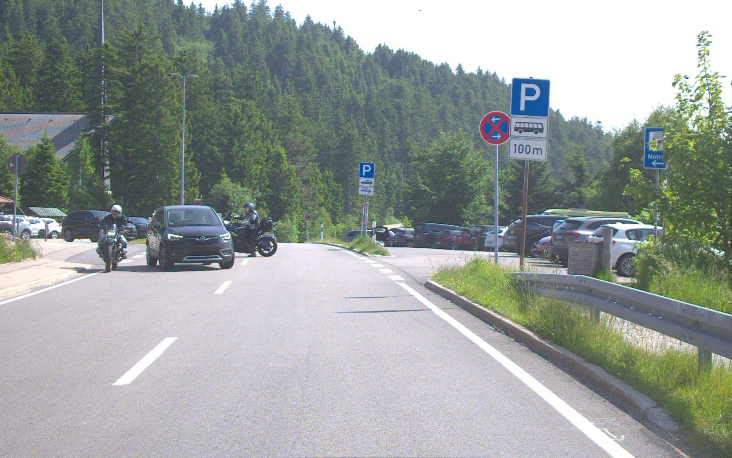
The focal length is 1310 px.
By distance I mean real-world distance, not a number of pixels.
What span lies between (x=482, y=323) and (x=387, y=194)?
33.4 m

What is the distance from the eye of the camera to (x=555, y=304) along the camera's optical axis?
16.1 metres

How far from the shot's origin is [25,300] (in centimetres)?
2176

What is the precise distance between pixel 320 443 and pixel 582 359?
4429mm

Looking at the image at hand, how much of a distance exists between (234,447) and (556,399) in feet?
10.6

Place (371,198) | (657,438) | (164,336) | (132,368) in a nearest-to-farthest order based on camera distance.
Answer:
(657,438), (132,368), (164,336), (371,198)

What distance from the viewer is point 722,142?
2293cm

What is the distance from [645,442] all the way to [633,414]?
1101 millimetres

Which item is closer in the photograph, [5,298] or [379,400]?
[379,400]

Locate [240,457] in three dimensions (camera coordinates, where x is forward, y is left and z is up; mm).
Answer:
(8024, 758, -1421)

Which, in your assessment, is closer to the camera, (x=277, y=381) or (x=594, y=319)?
(x=277, y=381)

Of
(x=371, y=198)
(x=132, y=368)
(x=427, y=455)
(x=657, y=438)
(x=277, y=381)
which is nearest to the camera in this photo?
(x=427, y=455)

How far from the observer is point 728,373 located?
382 inches

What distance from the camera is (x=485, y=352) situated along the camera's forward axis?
44.9 feet

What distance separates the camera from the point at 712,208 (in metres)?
23.4

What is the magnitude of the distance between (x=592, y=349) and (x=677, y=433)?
3718mm

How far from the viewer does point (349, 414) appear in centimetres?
978

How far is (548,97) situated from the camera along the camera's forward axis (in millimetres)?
20134

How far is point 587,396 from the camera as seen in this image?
34.9ft

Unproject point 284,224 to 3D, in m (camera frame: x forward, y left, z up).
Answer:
(40.73, 2.46, -0.01)

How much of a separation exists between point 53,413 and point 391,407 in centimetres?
251

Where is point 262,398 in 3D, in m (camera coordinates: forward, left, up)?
(10.35, 0.80, -1.37)

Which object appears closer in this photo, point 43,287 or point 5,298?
point 5,298
